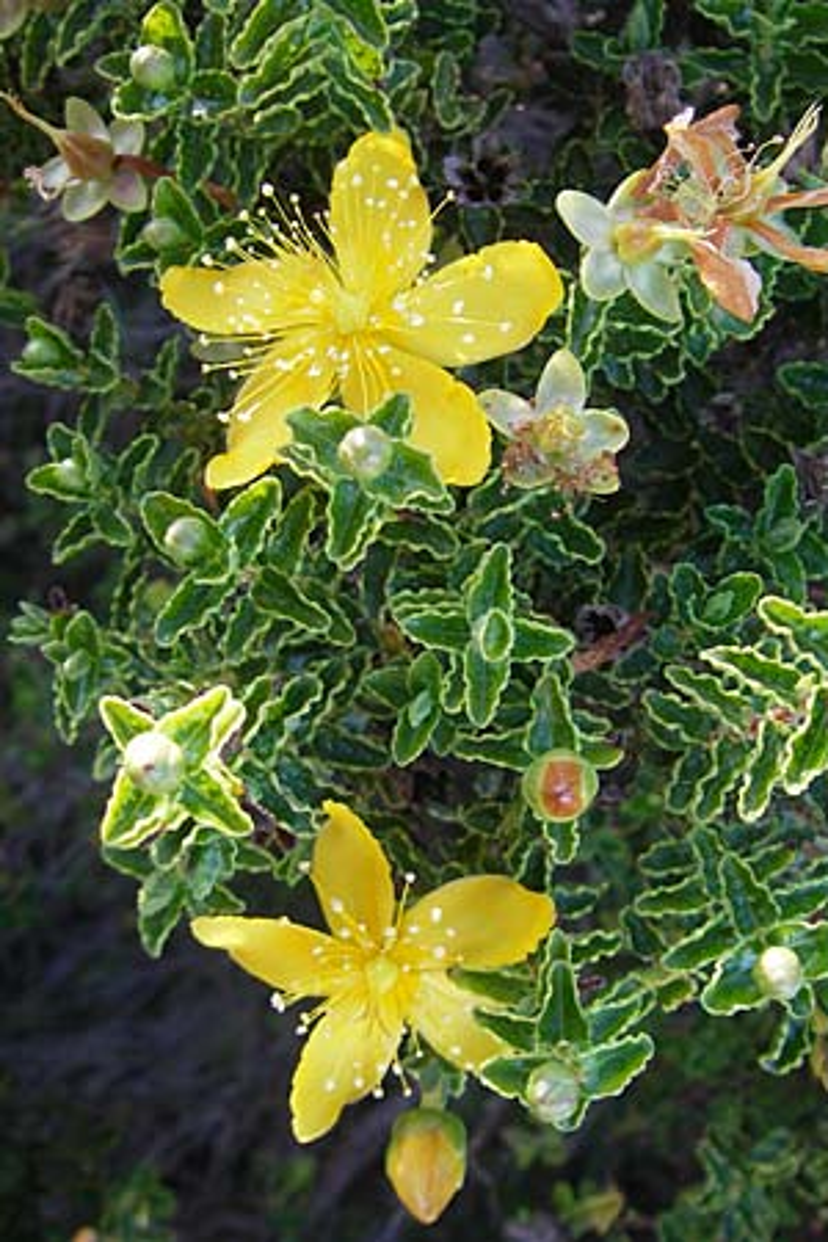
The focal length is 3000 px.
Depth of the yellow flower at column 365, row 318 from the viewer? Answer: 0.287 metres.
Find the real distance, not the image one, between the yellow flower at column 365, row 318 and the spot at pixel column 183, row 478. Answer: 0.031 metres.
Tell me the distance from the viewpoint to the yellow petal at column 478, row 304. Answer: 0.281 metres.
What depth does the camera see the flower bud at column 426, row 1160 at? Answer: 0.292 metres.
